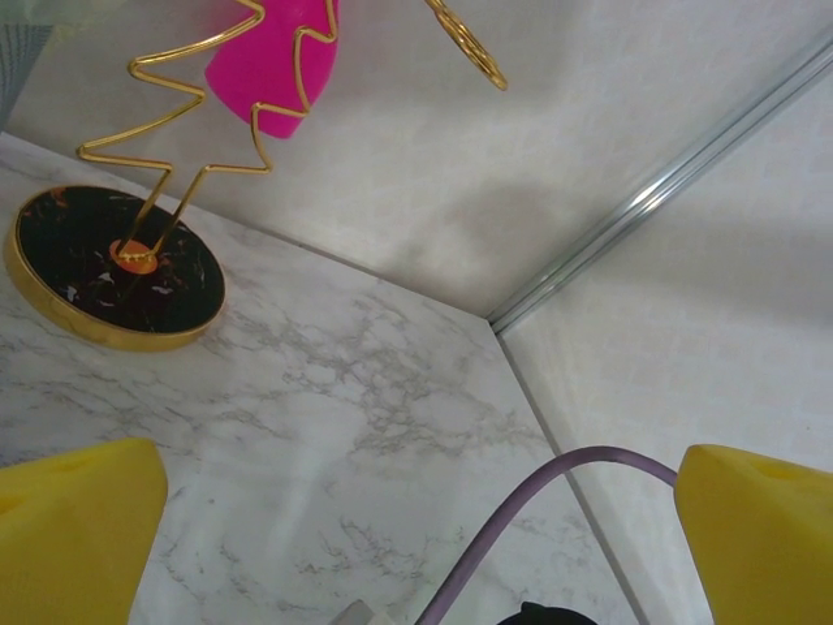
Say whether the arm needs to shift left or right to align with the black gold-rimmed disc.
left
